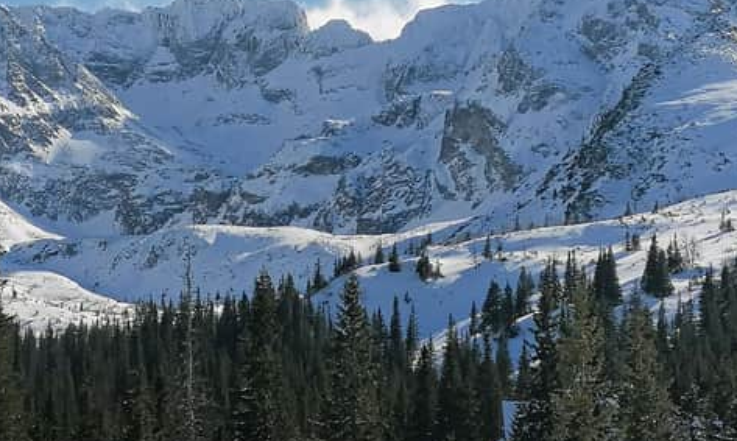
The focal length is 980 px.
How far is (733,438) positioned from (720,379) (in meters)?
29.6

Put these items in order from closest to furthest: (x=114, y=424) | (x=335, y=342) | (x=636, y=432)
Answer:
(x=636, y=432)
(x=335, y=342)
(x=114, y=424)

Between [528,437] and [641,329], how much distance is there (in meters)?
6.49

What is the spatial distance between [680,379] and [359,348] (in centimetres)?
3927

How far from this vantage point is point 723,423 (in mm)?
52155

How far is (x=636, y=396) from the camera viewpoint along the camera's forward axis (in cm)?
3855

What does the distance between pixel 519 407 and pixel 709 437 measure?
14.6 metres

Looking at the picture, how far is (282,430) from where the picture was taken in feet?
162

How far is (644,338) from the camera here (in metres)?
40.8

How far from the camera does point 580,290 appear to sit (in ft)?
121

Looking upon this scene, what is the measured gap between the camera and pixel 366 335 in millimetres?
53790

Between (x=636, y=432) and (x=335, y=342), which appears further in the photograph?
(x=335, y=342)

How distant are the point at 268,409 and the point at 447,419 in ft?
87.2

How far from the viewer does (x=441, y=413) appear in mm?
73530

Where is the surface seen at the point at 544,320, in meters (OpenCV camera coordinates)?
(7.83, 4.49, 44.55)

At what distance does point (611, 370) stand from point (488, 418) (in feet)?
35.9

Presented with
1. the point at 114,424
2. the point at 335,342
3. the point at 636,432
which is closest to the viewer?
the point at 636,432

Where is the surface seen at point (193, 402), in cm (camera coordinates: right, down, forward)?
(-733, 766, 4053)

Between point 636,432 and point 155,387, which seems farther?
point 155,387

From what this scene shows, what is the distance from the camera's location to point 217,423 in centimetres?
5354

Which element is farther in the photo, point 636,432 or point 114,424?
point 114,424

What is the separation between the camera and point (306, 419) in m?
68.0

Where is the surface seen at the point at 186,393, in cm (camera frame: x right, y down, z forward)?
(-788, 748, 4172)
